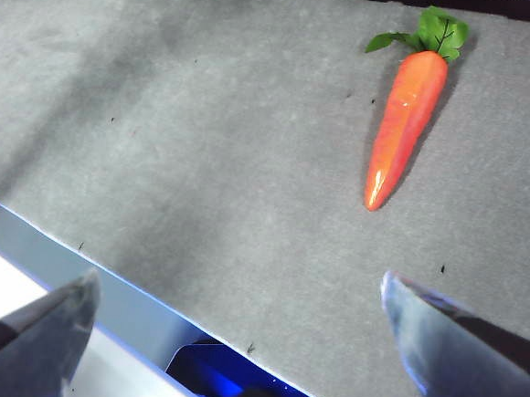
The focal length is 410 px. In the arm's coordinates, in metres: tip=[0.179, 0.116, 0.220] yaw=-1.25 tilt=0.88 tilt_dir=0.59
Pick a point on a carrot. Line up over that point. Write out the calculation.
Carrot: at (402, 114)
Where the gripper would land: (327, 357)
Offset right in the picture ~ 0.081 m
Offset up in the picture ~ 0.181 m
Picture right, in the arm's axes = (cos(yaw), sin(yaw)) = (cos(-1.25), sin(-1.25)) = (0.315, -0.949)
Picture up, in the arm's axes = (-sin(yaw), cos(yaw)) = (0.949, 0.315)
Move = offset right * picture right + offset up * picture up = 0.081 * (0.315, -0.949) + 0.181 * (0.949, 0.315) = (0.197, -0.020) m
Target = tip + move = (0.179, 0.116) + (0.197, -0.020) = (0.376, 0.096) m
Distance to move = sqrt(0.197**2 + (-0.020)**2) = 0.198 m
Already lined up (within 0.02 m)? 0.198 >= 0.02, so no
